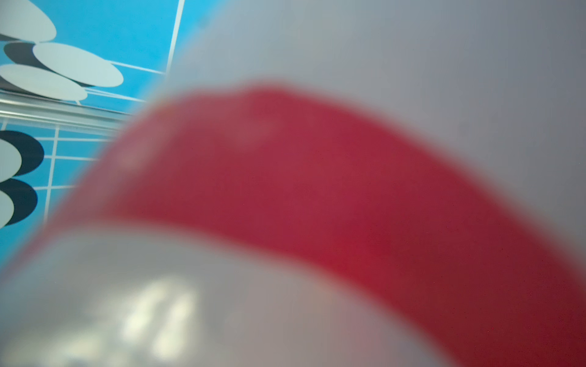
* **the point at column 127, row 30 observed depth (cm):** 25.8
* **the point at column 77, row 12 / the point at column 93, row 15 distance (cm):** 1.6
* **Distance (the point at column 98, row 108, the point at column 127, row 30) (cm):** 25.6
